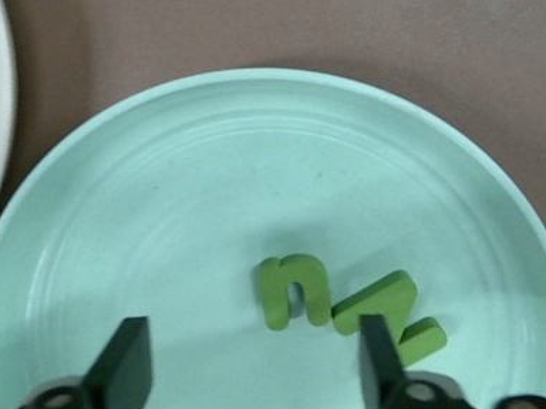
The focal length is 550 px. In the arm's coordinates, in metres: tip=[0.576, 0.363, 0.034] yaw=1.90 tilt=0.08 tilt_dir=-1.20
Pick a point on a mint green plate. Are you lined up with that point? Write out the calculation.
Mint green plate: at (212, 173)
Going straight down, the gripper lands at: (264, 300)
Gap right in the picture ≈ -0.018 m
Gap up in the picture ≈ 0.043 m
Picture right, in the arm's axes = (cos(yaw), sin(yaw)) = (cos(1.90), sin(1.90)) = (-0.323, 0.946)
Picture up, in the arm's axes = (-sin(yaw), cos(yaw)) = (-0.946, -0.323)
Move = gap right * picture right + gap up * picture up = -0.018 * (-0.323, 0.946) + 0.043 * (-0.946, -0.323) = (-0.035, -0.031) m
Goal = tip + move = (0.576, 0.363) + (-0.035, -0.031) = (0.541, 0.332) m
Distance to move = sqrt((-0.035)^2 + (-0.031)^2) = 0.047 m
Lined up (within 0.02 m)? 0.047 >= 0.02, so no
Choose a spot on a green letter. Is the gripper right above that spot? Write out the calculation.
Green letter: at (304, 270)
Going straight down, the gripper lands at: (264, 300)
Gap right in the picture ≈ 0.014 m
Gap up in the picture ≈ 0.011 m
Picture right, in the arm's axes = (cos(yaw), sin(yaw)) = (cos(1.90), sin(1.90)) = (-0.323, 0.946)
Picture up, in the arm's axes = (-sin(yaw), cos(yaw)) = (-0.946, -0.323)
Move = gap right * picture right + gap up * picture up = 0.014 * (-0.323, 0.946) + 0.011 * (-0.946, -0.323) = (-0.015, 0.010) m
Goal = tip + move = (0.576, 0.363) + (-0.015, 0.010) = (0.561, 0.373) m
Distance to move = sqrt((-0.015)^2 + 0.010^2) = 0.018 m
Lined up (within 0.02 m)? 0.018 < 0.02, so yes
